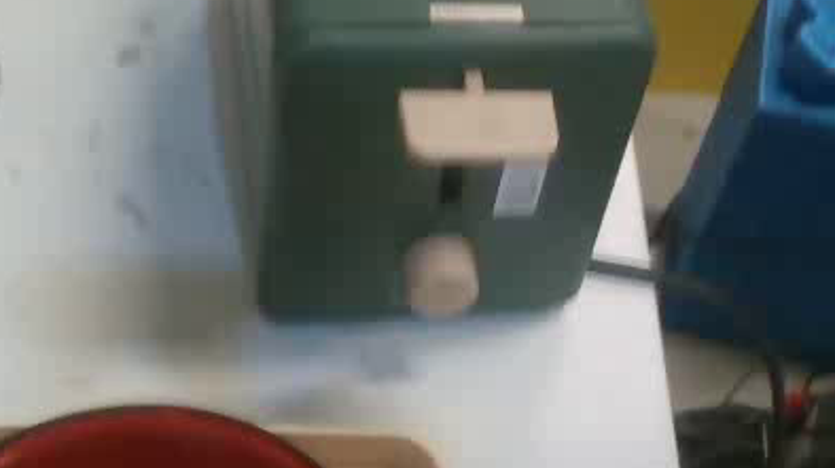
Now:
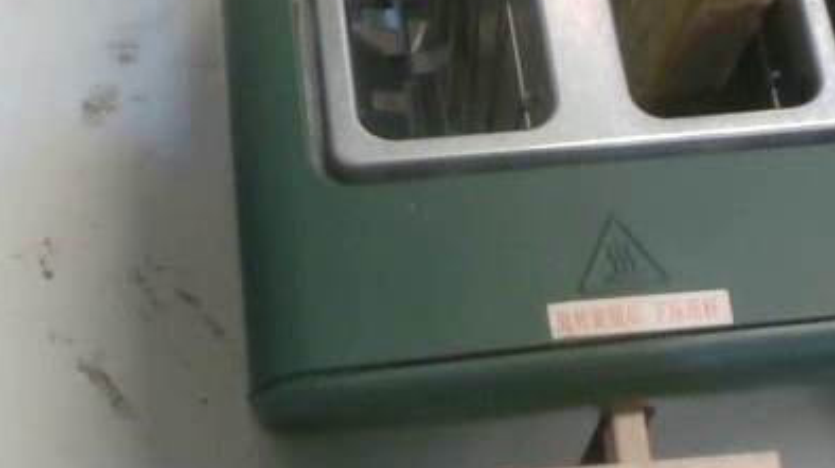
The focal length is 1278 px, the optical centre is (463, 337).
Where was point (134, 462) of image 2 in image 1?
[152, 253]
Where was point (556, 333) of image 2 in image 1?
[433, 16]
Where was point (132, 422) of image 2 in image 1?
[151, 231]
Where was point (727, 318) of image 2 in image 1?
[521, 18]
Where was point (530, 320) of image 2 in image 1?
[422, 9]
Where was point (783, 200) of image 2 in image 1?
out of view
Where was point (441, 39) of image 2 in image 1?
out of view
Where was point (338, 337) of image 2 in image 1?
[322, 11]
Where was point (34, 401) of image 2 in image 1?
[85, 215]
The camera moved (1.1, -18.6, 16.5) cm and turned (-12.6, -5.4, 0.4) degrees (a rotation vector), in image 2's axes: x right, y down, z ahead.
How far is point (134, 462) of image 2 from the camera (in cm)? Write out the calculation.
Same point in image 1: (152, 253)
Lens distortion: small
Corrected for the turn = (152, 253) rotated by (12.6, 5.4, -0.4) degrees = (266, -32)
Parallax in y = -32 − 462 = -494 px
Pixels from centre = -32 − 337 = -369 px
Depth = (focal length × move down − pixels from centre × move ahead) ÷ parallax = (1278 × (-18.6) − (-369) × 16.5) ÷ (-494) = (-23770.8 − (-6088.5)) ÷ (-494) = -17682.3 ÷ (-494) = 35.8 cm
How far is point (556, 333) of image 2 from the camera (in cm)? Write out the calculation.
Same point in image 1: (433, 16)
Lens distortion: small
Corrected for the turn = (433, 16) rotated by (12.6, 5.4, -0.4) degrees = (553, -307)
Parallax in y = -307 − 333 = -640 px
Pixels from centre = -307 − 337 = -644 px
Depth = (focal length × move down − pixels from centre × move ahead) ÷ parallax = (1278 × (-18.6) − (-644) × 16.5) ÷ (-640) = (-23770.8 − (-10626)) ÷ (-640) = -13144.8 ÷ (-640) = 20.5 cm
